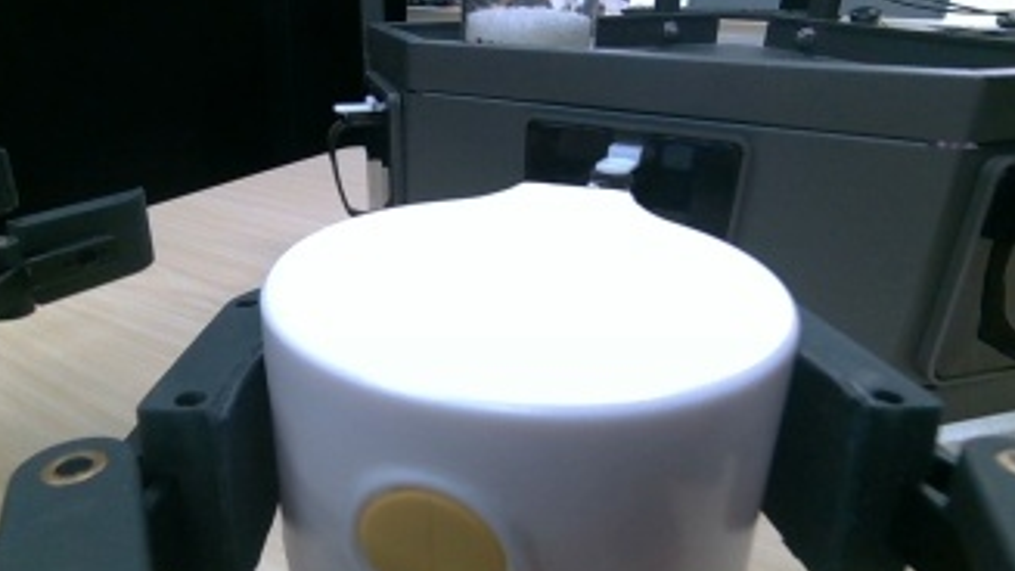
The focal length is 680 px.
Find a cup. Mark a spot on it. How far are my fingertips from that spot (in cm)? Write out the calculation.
Where the fingertips would meet: pixel (495, 325), depth ≈ 11.2 cm
Cup: pixel (532, 342), depth ≈ 6.7 cm
Forward = object depth − fingertip depth = 6.7 − 11.2 = -4.5 cm
Right of the fingertips ≈ 0.0 cm
Down from the fingertips ≈ -0.1 cm
Total distance = √(forward² + right² + down²) = √((-4.5)² + 0.0² + (-0.1)²) = 4.5 cm
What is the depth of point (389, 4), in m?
1.522
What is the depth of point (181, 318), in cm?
40.2
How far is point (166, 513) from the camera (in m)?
0.072
